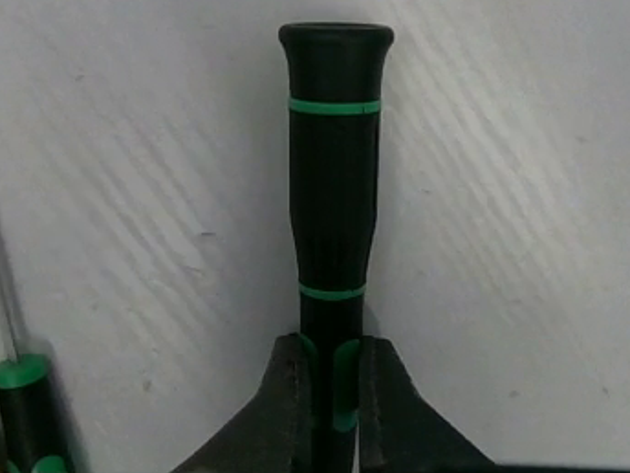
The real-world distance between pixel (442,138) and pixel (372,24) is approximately 3 centimeters.
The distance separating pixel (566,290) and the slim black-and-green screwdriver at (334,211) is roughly 6 centimeters.
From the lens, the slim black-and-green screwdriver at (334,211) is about 12 centimeters away.
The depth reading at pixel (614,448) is 16 centimeters.
